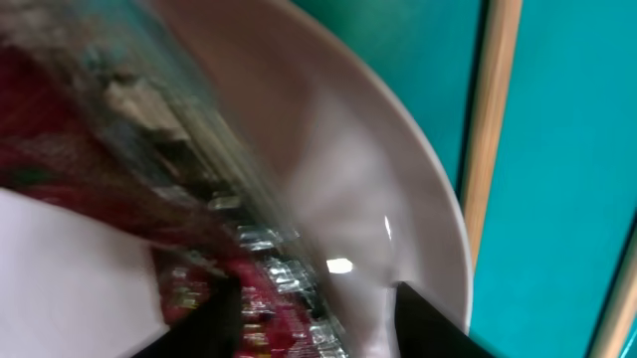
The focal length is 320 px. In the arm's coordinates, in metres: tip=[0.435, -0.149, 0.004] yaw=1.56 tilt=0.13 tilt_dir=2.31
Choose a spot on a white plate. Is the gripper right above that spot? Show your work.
White plate: at (330, 129)
Spot straight below the gripper: (315, 290)
Gap right in the picture ≈ 0.004 m
Gap up in the picture ≈ 0.048 m
Picture right, in the arm's axes = (cos(yaw), sin(yaw)) = (cos(1.56), sin(1.56)) = (0.011, 1.000)
Picture up, in the arm's axes = (-sin(yaw), cos(yaw)) = (-1.000, 0.011)
Move = gap right × picture right + gap up × picture up = 0.004 × (0.011, 1.000) + 0.048 × (-1.000, 0.011) = (-0.048, 0.005) m
Target = tip + move = (0.435, -0.149) + (-0.048, 0.005) = (0.387, -0.144) m
Distance to move = √((-0.048)² + 0.005²) = 0.048 m
Lined up (within 0.02 m)? 0.048 ≥ 0.02, so no
